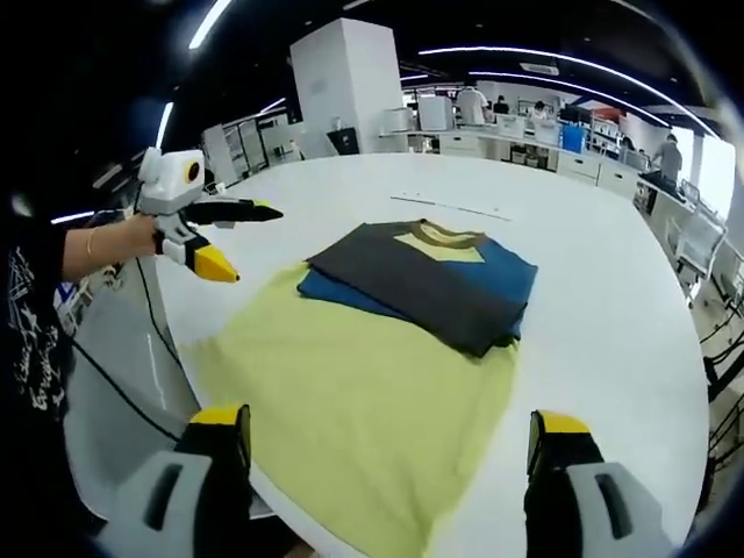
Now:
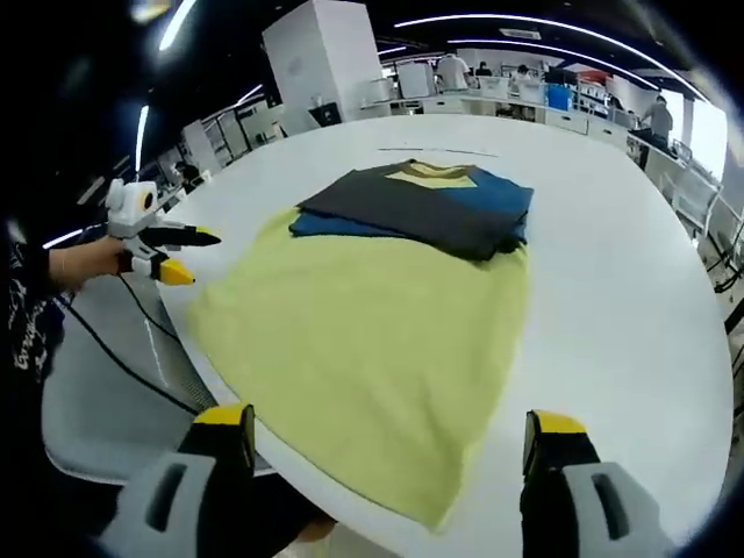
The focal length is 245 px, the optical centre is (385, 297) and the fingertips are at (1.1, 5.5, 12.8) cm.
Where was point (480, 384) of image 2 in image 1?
[454, 473]
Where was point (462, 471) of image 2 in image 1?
[430, 537]
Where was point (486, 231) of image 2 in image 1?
[486, 324]
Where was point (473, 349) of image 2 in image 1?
[453, 443]
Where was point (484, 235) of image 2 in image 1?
[483, 328]
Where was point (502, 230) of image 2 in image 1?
[502, 325]
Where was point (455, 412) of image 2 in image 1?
[430, 493]
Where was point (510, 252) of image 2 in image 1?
[504, 347]
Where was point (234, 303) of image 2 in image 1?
[238, 359]
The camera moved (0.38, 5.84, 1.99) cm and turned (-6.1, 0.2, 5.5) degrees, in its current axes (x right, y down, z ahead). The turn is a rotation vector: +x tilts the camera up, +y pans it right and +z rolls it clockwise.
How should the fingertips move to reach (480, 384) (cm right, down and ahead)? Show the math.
Same point in image 1: (454, 473)
Lens distortion: too large to triangulate
Depth by eye ≈ 14.2 cm
Right of the camera ≈ 6.1 cm
Down from the camera ≈ 5.6 cm
Offset = (right, down, depth) − fingertips = (6.1, 5.6, 14.2) − (1.1, 5.5, 12.8) = (5.0, 0.1, 1.4) cm
Between the fingers? maybe
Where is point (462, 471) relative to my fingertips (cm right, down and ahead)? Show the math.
Same point in image 1: (430, 537)
Lens distortion: too large to triangulate
Depth by eye ≈ 10.7 cm
Right of the camera ≈ 4.3 cm
Down from the camera ≈ 9.7 cm
Offset = (right, down, depth) − fingertips = (4.3, 9.7, 10.7) − (1.1, 5.5, 12.8) = (3.2, 4.2, -2.1) cm
Between the fingers? no
